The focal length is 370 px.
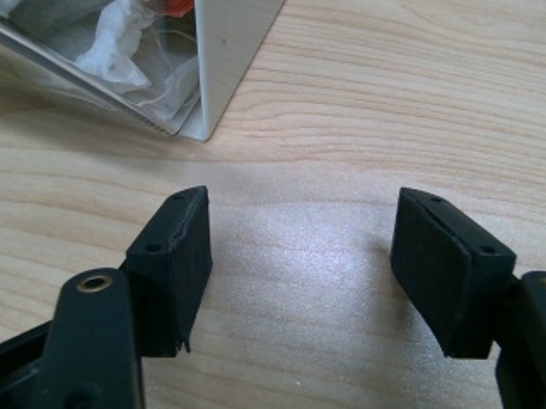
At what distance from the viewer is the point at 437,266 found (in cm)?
7.5

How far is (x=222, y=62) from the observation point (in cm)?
12.1

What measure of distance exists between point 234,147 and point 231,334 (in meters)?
0.062

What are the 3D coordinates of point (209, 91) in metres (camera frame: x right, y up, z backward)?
(-0.020, 0.036, -0.118)

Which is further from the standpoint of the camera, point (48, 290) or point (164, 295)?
point (48, 290)

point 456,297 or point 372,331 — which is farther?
point 372,331

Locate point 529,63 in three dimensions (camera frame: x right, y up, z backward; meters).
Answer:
(0.105, 0.058, -0.150)

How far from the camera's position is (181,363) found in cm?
9.4

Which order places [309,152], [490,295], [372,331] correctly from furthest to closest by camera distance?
[309,152], [372,331], [490,295]

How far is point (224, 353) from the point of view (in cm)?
9.6

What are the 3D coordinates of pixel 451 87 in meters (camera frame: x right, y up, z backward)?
(0.069, 0.045, -0.143)

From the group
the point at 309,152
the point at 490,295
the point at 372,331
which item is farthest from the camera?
the point at 309,152

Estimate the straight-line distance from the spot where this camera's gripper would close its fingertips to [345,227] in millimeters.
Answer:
14

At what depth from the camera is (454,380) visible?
0.093 m

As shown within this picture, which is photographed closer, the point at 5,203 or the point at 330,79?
the point at 5,203

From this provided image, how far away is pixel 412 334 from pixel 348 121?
7.5 centimetres

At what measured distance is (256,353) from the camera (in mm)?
96

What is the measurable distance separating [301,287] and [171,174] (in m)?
0.056

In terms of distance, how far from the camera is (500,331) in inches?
2.61

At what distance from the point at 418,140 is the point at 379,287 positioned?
2.24 inches

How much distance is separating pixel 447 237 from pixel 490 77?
10.8 centimetres

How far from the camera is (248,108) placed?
13.7 centimetres

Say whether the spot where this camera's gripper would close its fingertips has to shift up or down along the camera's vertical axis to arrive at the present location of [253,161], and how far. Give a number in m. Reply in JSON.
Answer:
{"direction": "up", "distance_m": 0.021}

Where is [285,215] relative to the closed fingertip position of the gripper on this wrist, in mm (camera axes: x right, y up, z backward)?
(-5, 3, -3)

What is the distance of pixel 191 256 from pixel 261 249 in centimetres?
3.4

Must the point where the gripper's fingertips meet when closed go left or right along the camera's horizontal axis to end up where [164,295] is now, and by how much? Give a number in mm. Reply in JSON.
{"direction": "left", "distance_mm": 28}

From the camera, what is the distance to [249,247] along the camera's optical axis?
0.361 ft
